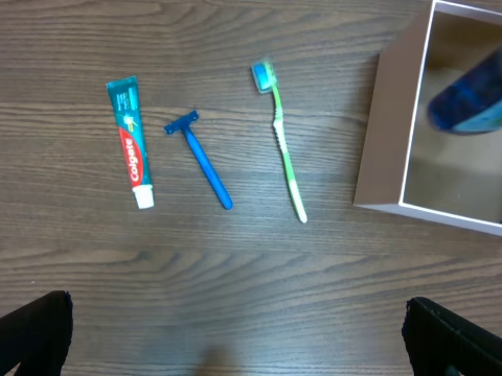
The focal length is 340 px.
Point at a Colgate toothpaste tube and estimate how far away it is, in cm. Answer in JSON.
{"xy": [121, 88], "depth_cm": 37.3}
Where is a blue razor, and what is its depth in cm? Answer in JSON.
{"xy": [182, 124], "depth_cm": 37.0}
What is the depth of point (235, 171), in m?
0.38
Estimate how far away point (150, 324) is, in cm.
36.5
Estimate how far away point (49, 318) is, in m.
0.08
